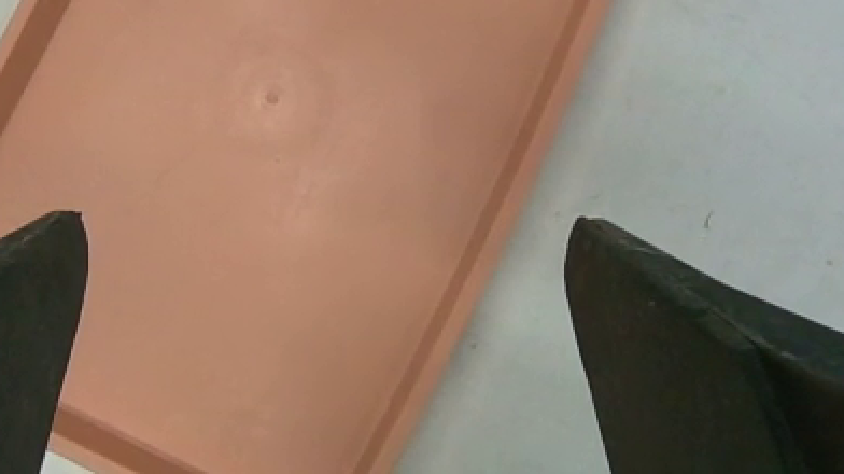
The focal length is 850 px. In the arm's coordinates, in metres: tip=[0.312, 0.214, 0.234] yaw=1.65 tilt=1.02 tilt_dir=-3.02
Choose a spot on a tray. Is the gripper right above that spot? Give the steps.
Tray: pixel (283, 91)
Going straight down, the gripper lands at: (369, 250)
Error right in the picture: about -0.038 m
Error up in the picture: about 0.070 m
Picture right, in the arm's axes = (cos(yaw), sin(yaw)) = (cos(1.65), sin(1.65)) = (-0.079, 0.997)
Picture up, in the arm's axes = (-sin(yaw), cos(yaw)) = (-0.997, -0.079)
Move = error right * picture right + error up * picture up = -0.038 * (-0.079, 0.997) + 0.070 * (-0.997, -0.079) = (-0.067, -0.043) m
New position = tip + move = (0.312, 0.214) + (-0.067, -0.043) = (0.245, 0.171) m
Length of the move = sqrt((-0.067)^2 + (-0.043)^2) = 0.080 m
Lined up (within 0.02 m)? 0.080 >= 0.02, so no
